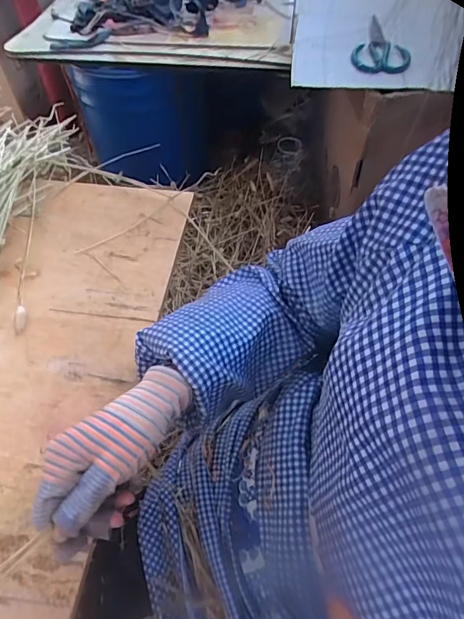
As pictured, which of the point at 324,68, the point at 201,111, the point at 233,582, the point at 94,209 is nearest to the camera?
the point at 233,582

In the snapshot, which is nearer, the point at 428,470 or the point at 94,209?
the point at 428,470

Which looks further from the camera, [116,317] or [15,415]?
[116,317]

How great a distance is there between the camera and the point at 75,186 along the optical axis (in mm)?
646

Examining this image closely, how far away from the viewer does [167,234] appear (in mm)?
591

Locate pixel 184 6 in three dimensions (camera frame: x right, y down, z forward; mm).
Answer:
(-117, -751, 1068)

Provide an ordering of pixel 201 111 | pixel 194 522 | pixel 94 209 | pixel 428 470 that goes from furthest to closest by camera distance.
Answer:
1. pixel 201 111
2. pixel 94 209
3. pixel 194 522
4. pixel 428 470

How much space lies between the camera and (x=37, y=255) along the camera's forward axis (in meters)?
0.566

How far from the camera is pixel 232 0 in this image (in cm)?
112.1

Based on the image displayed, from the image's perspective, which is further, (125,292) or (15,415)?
(125,292)

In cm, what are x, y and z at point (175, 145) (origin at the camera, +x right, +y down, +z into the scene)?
(-16.8, -49.0, 128.7)

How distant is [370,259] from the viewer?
0.282 meters

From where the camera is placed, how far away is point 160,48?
3.276ft

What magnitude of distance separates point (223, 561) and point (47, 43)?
45.34 inches

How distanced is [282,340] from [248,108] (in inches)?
49.02

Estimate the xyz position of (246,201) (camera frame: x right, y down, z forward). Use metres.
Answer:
(0.038, -0.276, 1.097)

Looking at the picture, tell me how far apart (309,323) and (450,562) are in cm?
27.3

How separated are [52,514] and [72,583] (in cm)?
12.2

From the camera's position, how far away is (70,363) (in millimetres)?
481

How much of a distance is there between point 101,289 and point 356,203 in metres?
0.619

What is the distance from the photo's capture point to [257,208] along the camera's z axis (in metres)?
1.090

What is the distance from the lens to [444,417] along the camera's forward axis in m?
0.184

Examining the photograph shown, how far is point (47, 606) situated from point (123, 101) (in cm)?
99.0
